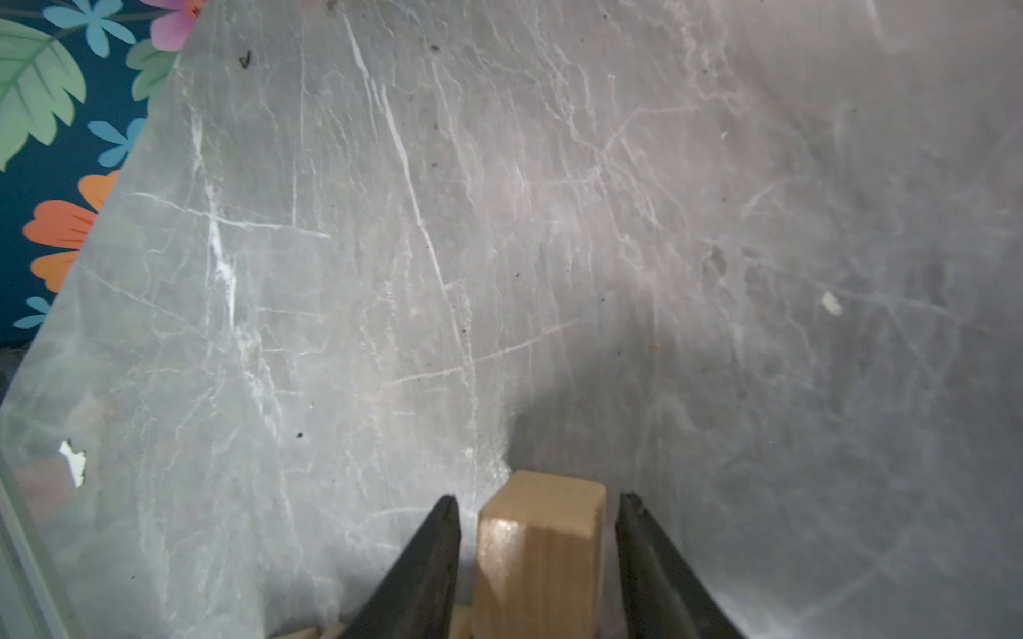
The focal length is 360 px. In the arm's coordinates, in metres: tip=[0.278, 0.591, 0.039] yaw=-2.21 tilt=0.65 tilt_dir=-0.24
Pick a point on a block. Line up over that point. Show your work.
Block: pixel (539, 554)
Going straight down, the gripper lands at: (529, 515)
Gap right in the image ≈ 0.005 m
Gap up in the image ≈ -0.005 m
Image right, in the arm's axes = (cos(yaw), sin(yaw)) = (cos(-2.21), sin(-2.21)) = (-0.597, -0.803)
Image up, in the arm's axes = (-sin(yaw), cos(yaw)) = (0.803, -0.597)
Move = gap right * image right + gap up * image up = 0.005 * (-0.597, -0.803) + (-0.005) * (0.803, -0.597) = (-0.007, -0.001) m
Goal = tip + move = (0.278, 0.591) + (-0.007, -0.001) = (0.271, 0.590) m
Distance to move = sqrt((-0.007)^2 + (-0.001)^2) = 0.007 m
Already lined up (within 0.02 m)? 0.007 < 0.02, so yes
